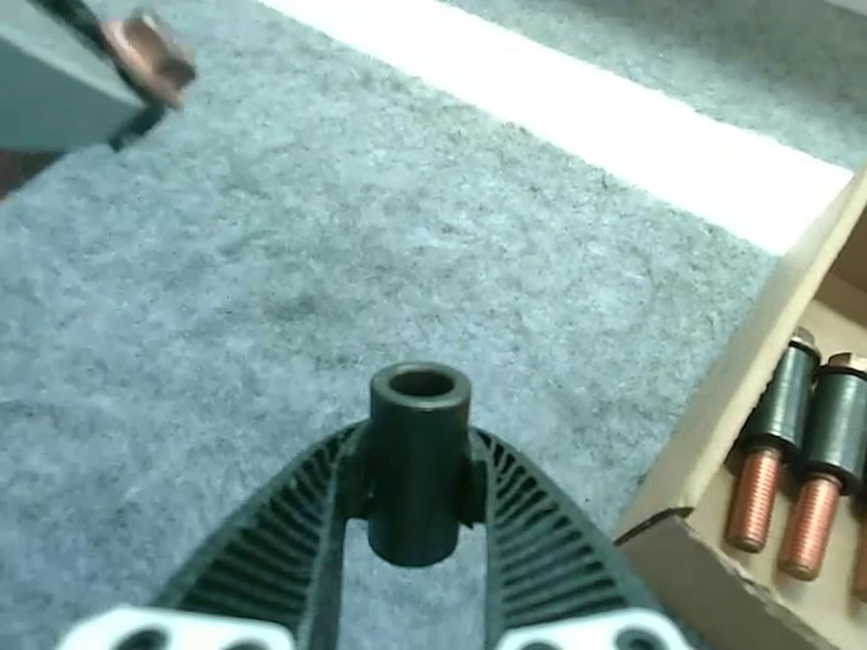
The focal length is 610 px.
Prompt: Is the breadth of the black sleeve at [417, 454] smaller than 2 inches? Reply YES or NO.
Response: YES.

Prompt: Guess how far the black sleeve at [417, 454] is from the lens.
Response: 10.6 centimeters.

